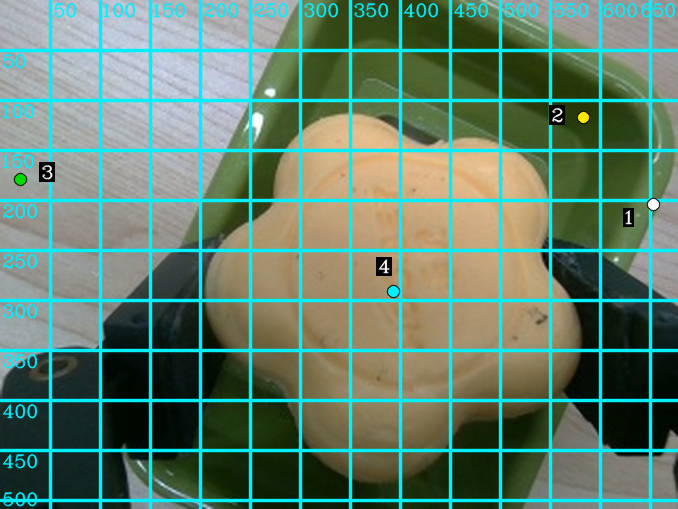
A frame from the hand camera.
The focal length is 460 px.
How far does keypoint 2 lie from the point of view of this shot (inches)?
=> 4.4
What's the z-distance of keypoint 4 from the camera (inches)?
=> 2.6
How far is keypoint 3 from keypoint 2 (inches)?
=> 6.1
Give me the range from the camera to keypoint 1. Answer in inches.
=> 3.9
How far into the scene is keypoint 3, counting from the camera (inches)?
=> 5.3
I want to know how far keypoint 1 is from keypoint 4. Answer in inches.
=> 2.8
